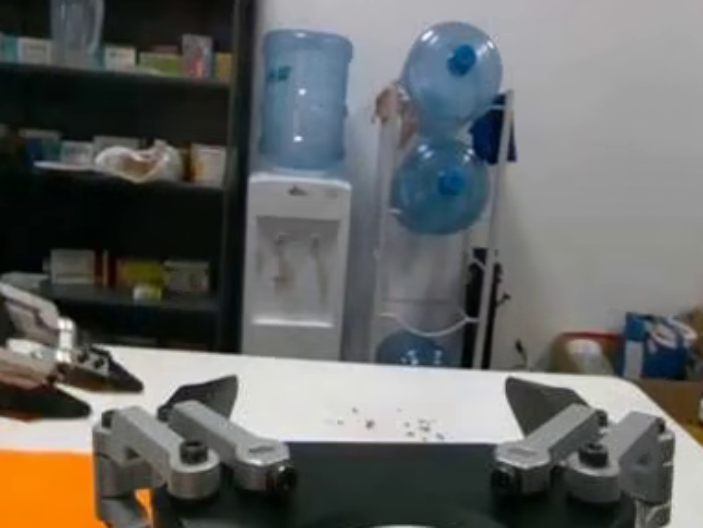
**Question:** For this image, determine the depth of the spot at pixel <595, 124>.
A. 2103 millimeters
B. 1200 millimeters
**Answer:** A

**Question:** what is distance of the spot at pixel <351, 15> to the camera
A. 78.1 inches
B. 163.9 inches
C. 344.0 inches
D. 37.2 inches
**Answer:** A

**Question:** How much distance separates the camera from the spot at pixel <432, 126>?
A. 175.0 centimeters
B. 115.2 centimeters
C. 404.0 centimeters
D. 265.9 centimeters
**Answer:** A

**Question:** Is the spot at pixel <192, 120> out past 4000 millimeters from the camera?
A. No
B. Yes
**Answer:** A

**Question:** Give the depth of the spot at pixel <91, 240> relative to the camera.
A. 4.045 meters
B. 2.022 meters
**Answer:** B

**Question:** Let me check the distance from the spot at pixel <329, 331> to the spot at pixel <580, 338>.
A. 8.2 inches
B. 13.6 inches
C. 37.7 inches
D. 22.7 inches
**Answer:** C

